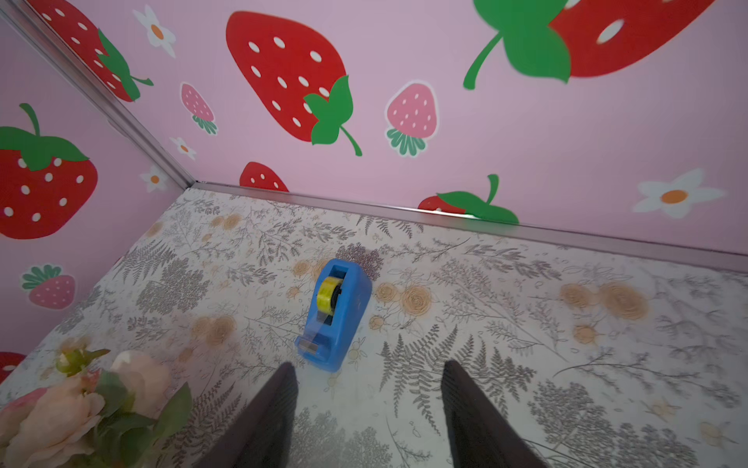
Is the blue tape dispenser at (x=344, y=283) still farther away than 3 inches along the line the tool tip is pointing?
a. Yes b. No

a

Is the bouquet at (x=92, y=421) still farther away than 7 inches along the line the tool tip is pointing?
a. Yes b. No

b

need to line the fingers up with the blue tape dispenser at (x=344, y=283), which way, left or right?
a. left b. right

a

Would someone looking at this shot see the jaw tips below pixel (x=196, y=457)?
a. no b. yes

a

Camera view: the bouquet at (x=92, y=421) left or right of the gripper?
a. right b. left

b

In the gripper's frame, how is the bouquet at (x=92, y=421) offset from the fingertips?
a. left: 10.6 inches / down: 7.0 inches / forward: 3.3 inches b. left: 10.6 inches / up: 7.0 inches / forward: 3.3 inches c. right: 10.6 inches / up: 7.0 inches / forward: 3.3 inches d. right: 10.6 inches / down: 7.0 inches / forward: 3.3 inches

a

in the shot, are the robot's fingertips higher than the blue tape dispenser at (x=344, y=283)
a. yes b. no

b

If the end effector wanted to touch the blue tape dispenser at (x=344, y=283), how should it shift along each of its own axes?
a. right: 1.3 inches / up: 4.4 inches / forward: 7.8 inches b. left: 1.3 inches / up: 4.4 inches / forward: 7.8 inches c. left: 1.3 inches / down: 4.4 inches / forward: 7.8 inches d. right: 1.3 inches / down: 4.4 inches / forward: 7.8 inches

c

